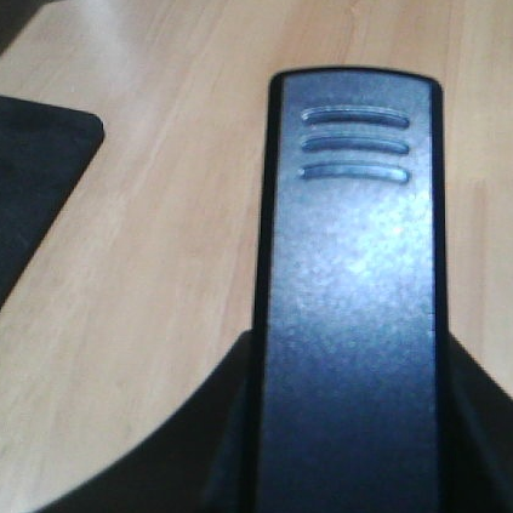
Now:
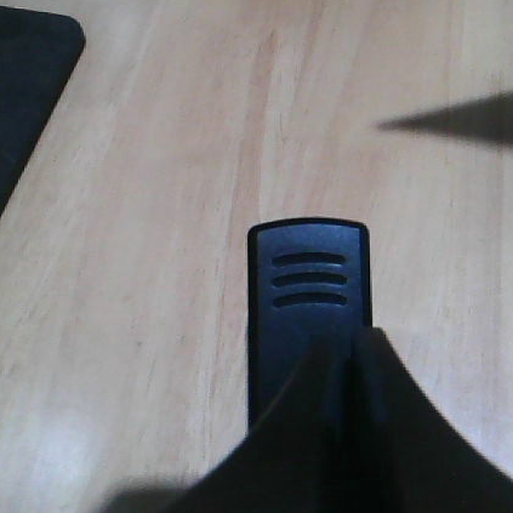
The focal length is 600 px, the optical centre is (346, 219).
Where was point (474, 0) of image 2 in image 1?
[463, 116]
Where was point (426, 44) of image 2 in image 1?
hidden
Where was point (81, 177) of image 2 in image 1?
[88, 262]
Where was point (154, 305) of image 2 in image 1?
[147, 390]
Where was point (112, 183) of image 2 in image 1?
[117, 269]
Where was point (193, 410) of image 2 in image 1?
hidden
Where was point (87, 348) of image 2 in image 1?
[78, 431]
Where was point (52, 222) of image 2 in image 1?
[56, 304]
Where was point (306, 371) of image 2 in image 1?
on the gripper
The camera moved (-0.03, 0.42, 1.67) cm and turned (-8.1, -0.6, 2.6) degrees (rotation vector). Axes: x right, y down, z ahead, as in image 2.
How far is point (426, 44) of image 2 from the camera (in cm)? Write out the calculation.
Same point in image 1: hidden, so can't triangulate
Estimated depth ~ 30.6 cm
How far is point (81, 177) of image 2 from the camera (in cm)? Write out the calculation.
Same point in image 1: (88, 262)
Lens distortion: small
Corrected for the turn = (88, 262) rotated by (8.1, 0.6, -2.6) degrees = (96, 189)
Shift in x = 96 - 81 = 15 px
Pixels from centre = 96 - 346 = -250 px
Depth = (focal length * move right - pixels from centre * move ahead) / shift = (600 * (-0.03) - (-250) * 1.67) / 15 = (-18 - (-417.5)) / 15 = 399.5 / 15 = 26.6 cm
